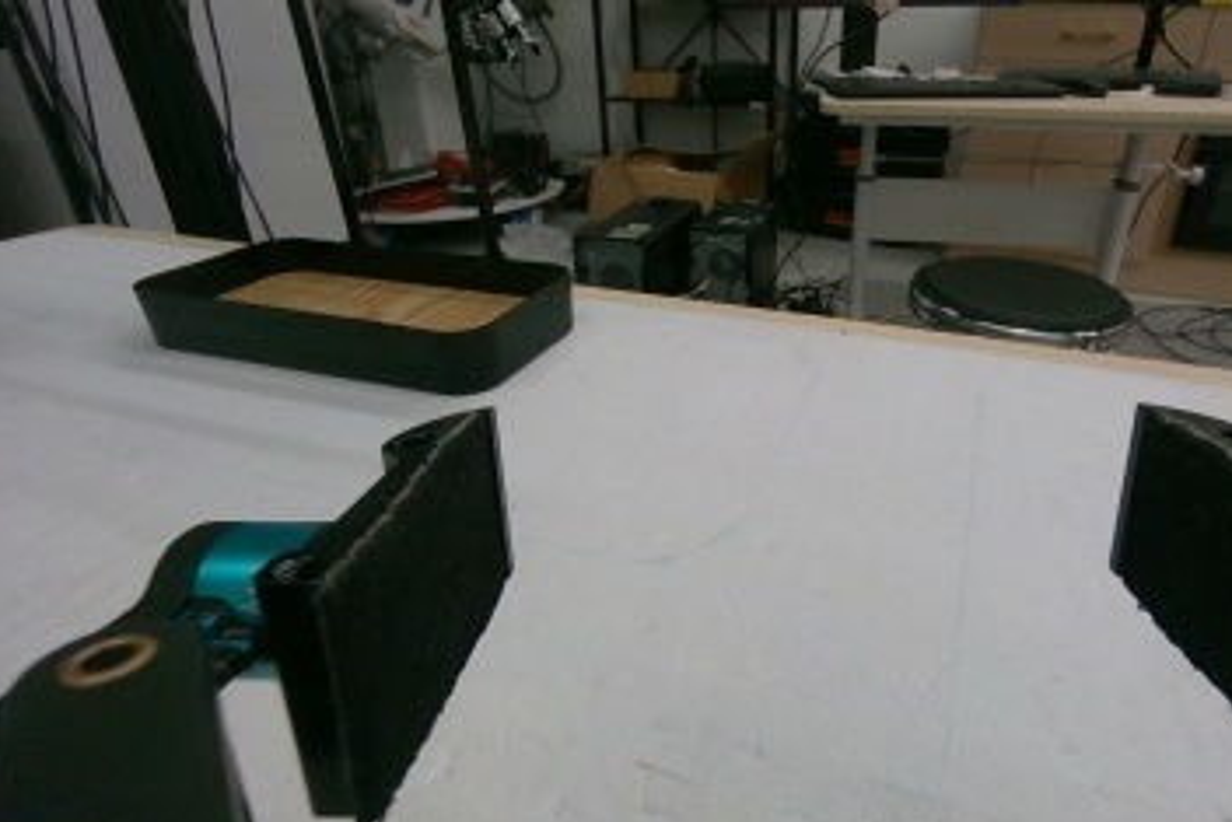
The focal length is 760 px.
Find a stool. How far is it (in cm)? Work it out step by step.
Pixel: (985, 295)
Opposite edges: (911, 284), (1129, 315)
Span in pixels = √((1129 − 911)² + (315 − 284)²) = 220 px
Physical span ≈ 29.8 cm
Distance from the camera = focal length × physical span ÷ span in pixels = 760 × 29.8 ÷ 220 = 102.9 cm
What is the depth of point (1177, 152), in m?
2.11
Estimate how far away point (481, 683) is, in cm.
18.9
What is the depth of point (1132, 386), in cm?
34.2
